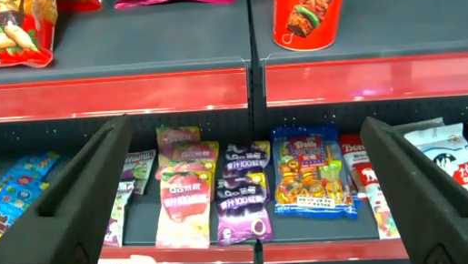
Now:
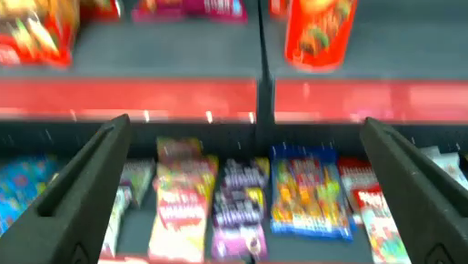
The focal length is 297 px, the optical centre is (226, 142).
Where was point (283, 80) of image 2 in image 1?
[274, 66]
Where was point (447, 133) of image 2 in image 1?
[452, 102]
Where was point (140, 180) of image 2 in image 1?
[142, 173]
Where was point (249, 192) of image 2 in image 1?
[252, 177]
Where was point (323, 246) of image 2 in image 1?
[328, 223]
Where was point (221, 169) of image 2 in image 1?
[222, 156]
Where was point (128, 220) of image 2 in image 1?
[133, 210]
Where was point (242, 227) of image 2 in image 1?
[246, 211]
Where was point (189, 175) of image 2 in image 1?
[190, 164]
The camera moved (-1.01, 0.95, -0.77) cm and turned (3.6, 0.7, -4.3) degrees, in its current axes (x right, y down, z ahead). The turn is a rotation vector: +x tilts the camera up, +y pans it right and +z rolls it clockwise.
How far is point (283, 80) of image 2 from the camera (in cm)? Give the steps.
Same point in image 1: (274, 66)
Lens distortion: small
Corrected for the turn = (274, 66) rotated by (-3.6, -0.7, 4.3) degrees = (274, 89)
Parallax in x = 274 − 283 = -9 px, too small to triangulate
Estimated depth ≈ 29.6 cm
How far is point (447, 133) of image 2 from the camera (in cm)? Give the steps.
Same point in image 1: (452, 102)
Lens distortion: small
Corrected for the turn = (452, 102) rotated by (-3.6, -0.7, 4.3) degrees = (447, 138)
Parallax in y = 138 − 133 = 5 px, too small to triangulate
Estimated depth ≈ 72.4 cm
